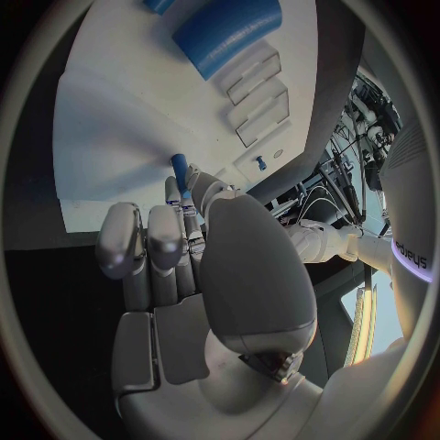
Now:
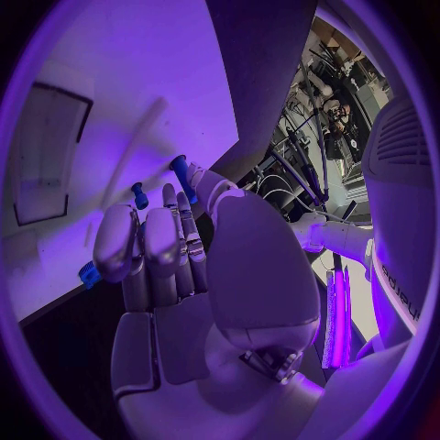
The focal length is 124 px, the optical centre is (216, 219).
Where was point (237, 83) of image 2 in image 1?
[313, 119]
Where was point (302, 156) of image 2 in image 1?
[345, 178]
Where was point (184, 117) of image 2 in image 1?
[290, 132]
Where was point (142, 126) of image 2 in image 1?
[278, 129]
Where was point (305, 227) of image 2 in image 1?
[343, 237]
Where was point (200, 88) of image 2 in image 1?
[300, 120]
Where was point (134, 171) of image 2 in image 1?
[263, 150]
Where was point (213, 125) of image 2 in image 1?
[297, 139]
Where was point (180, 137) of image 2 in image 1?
[284, 141]
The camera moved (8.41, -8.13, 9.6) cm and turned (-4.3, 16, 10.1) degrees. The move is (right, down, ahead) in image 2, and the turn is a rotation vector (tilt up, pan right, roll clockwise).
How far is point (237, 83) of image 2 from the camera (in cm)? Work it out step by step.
Same point in image 1: (313, 119)
Lens distortion: too large to triangulate
Depth by eye ≈ 10.0 cm
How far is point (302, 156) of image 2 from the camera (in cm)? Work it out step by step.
Same point in image 1: (345, 178)
Lens distortion: too large to triangulate
Depth by eye ≈ 51.7 cm
